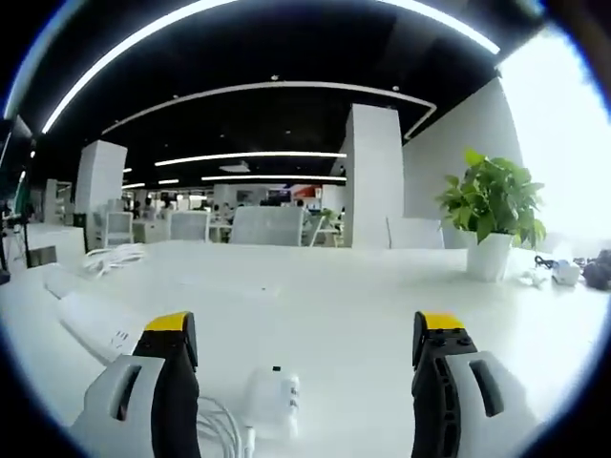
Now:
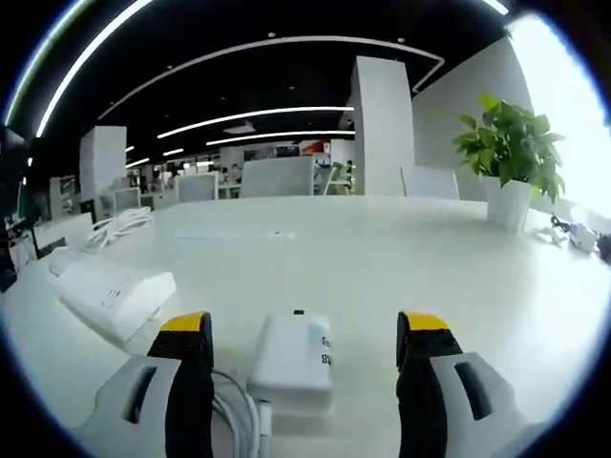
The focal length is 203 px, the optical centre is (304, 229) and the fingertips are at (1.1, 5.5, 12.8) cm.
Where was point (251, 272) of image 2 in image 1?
[239, 326]
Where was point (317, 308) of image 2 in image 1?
[295, 364]
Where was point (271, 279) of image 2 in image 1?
[257, 334]
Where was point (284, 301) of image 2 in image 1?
[267, 355]
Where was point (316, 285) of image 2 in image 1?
[296, 344]
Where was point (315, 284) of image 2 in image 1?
[295, 343]
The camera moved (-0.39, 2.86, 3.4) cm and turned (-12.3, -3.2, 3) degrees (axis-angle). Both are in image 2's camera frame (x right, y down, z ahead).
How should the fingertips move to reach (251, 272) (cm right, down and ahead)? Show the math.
Same point in image 1: (239, 326)
Lens distortion: too large to triangulate
Depth by eye ≈ 23.9 cm
Right of the camera ≈ -6.5 cm
Down from the camera ≈ 5.3 cm
From the fingertips = (right, down, depth) - fingertips = (-6.5, 5.3, 23.9) - (1.1, 5.5, 12.8) = (-7.6, -0.2, 11.1) cm
Would closing now pinch that exact spot? no
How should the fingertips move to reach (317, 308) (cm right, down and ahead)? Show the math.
Same point in image 1: (295, 364)
Lens distortion: too large to triangulate
Depth by eye ≈ 17.3 cm
Right of the camera ≈ 1.2 cm
Down from the camera ≈ 7.2 cm
From the fingertips = (right, down, depth) - fingertips = (1.2, 7.2, 17.3) - (1.1, 5.5, 12.8) = (0.1, 1.7, 4.5) cm
Would closing now pinch that exact spot? no
